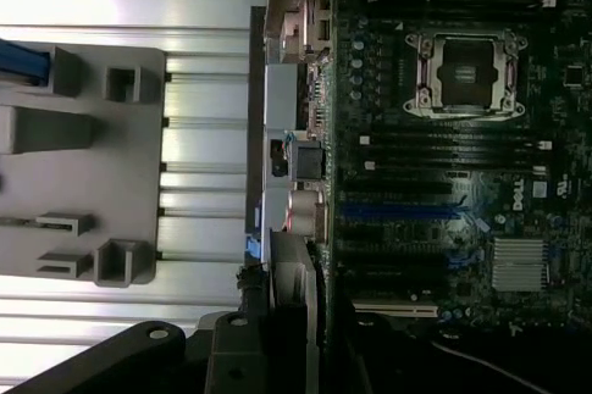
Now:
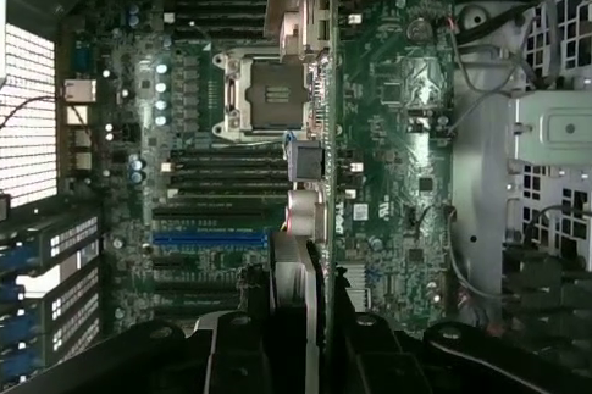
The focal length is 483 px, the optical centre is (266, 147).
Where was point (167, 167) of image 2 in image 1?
[366, 140]
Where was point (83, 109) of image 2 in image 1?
hidden
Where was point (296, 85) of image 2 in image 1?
[485, 65]
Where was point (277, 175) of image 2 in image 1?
[463, 151]
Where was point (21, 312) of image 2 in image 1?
hidden
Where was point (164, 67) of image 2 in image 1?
[361, 44]
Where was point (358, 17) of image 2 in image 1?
[553, 1]
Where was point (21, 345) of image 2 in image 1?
hidden
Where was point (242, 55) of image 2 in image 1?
[434, 35]
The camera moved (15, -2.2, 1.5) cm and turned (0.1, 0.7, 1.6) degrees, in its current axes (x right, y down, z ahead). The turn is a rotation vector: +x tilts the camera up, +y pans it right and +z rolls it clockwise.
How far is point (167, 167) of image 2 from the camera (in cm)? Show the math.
Same point in image 1: (366, 140)
Lens distortion: small
With the camera's turn undone = (366, 140) rotated by (-0.1, -0.7, -1.6) degrees = (360, 138)
Disparity in x = 360 - 167 = 193 px
Pixels from centre = 360 - 266 = 94 px
Depth = (focal length * move right - pixels from centre * move ahead) / disparity = (483 * 15 - 94 * 1.5) / 193 = (7245 - 141) / 193 = 7104 / 193 = 36.8 cm
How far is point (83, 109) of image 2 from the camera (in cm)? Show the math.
Same point in image 1: hidden, so can't triangulate
Estimated depth ≈ 35.9 cm
